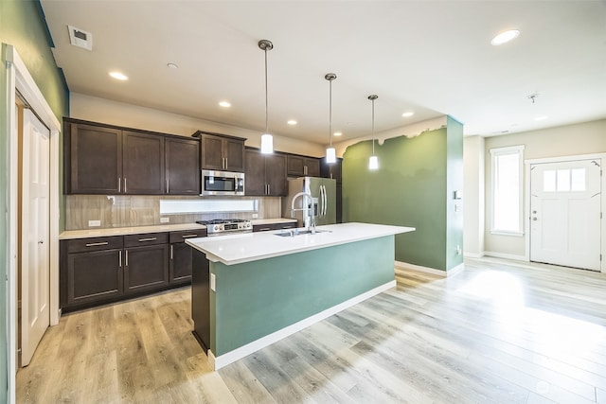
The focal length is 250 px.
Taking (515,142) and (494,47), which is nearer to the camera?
(494,47)

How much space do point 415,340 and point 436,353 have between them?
223 mm

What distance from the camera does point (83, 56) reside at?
8.09 feet

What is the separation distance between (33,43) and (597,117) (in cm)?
736

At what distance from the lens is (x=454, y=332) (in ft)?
8.18

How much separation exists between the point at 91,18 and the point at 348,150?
4.74 metres

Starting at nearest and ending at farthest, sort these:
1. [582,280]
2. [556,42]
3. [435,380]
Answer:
[435,380]
[556,42]
[582,280]

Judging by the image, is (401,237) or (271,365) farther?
(401,237)

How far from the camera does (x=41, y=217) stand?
2.36 m

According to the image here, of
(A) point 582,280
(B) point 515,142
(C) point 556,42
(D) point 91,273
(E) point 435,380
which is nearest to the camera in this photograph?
(E) point 435,380

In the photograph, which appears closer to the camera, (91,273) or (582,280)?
(91,273)

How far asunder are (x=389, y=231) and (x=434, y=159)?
1.90 meters

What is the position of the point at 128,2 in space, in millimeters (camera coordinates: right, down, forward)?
(-1241, -1419, 1800)

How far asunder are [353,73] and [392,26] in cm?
79

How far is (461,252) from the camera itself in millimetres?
4648

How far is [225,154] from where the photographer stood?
13.8 ft

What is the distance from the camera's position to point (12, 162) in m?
1.40

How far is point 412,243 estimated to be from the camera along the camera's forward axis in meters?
4.66

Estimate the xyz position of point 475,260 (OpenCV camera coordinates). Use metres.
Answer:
(3.65, 1.24, 5.35)

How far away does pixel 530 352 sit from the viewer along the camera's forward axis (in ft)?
7.09

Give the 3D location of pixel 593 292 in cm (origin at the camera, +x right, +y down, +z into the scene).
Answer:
(403, 126, 352)

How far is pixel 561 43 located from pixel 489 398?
2.95m

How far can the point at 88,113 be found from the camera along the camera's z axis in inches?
135
